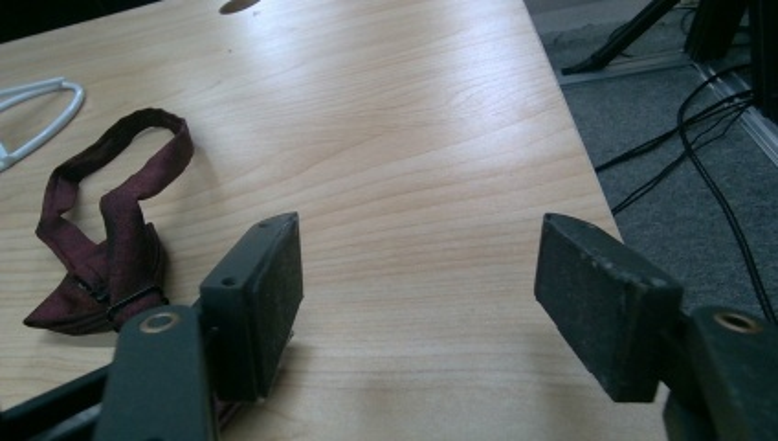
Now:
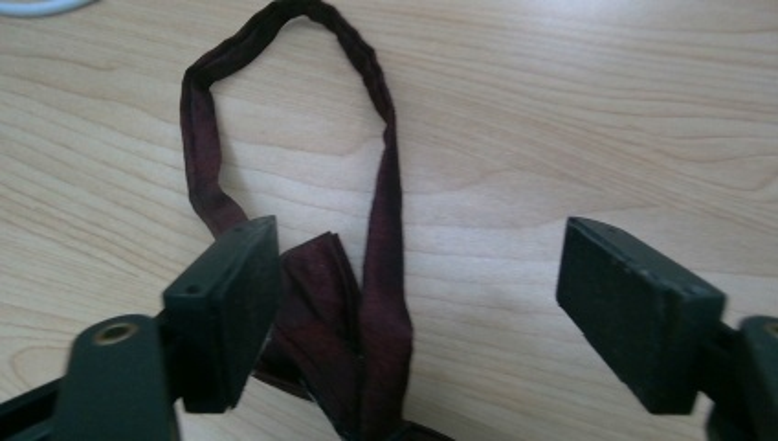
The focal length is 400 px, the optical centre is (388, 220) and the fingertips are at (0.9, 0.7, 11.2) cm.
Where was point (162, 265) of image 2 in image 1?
[13, 298]
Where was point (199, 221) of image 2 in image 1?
[50, 255]
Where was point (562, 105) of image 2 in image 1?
[314, 110]
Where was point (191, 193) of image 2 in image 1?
[38, 227]
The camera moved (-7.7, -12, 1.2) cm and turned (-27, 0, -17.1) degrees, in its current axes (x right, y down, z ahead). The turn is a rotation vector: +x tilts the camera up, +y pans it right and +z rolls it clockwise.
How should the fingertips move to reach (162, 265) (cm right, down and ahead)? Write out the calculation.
Match in image 1: (13, 298)
Lens distortion: small
Corrected for the turn = (13, 298) rotated by (27, 0, 17.1) degrees = (2, -19)
Disparity in y = -19 - 265 = -284 px
Pixels from centre = -19 - 220 = -239 px
Depth = (focal length * move down - pixels from centre * move ahead) / disparity = (400 * (-12) - (-239) * 1.2) / (-284) = (-4800 - (-286.8)) / (-284) = -4513.2 / (-284) = 15.9 cm
Right of the camera = (x - centre x) * depth / focal length = (162 - 388) * 15.9 / 400 = -9.0 cm
Down from the camera = (y - centre y) * depth / focal length = (265 - 220) * 15.9 / 400 = 1.8 cm
From the fingertips = (right, down, depth) - fingertips = (-9.0, 1.8, 15.9) - (0.9, 0.7, 11.2) = (-9.9, 1.1, 4.7) cm
Would the fingertips close on that exact spot? no
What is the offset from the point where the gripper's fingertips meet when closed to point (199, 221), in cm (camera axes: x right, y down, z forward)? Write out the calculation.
Match in image 1: (50, 255)
Lens distortion: small
Corrected for the turn = (50, 255) rotated by (27, 0, 17.1) degrees = (38, -61)
Disparity in y = -61 - 221 = -282 px
Pixels from centre = -61 - 220 = -281 px
Depth = (focal length * move down - pixels from centre * move ahead) / disparity = (400 * (-12) - (-281) * 1.2) / (-282) = (-4800 - (-337.2)) / (-282) = -4462.8 / (-282) = 15.8 cm
Right of the camera = (x - centre x) * depth / focal length = (199 - 388) * 15.8 / 400 = -7.5 cm
Down from the camera = (y - centre y) * depth / focal length = (221 - 220) * 15.8 / 400 = 0.0 cm
From the fingertips = (right, down, depth) - fingertips = (-7.5, 0.0, 15.8) - (0.9, 0.7, 11.2) = (-8.4, -0.7, 4.6) cm
Would the fingertips close on that exact spot? no
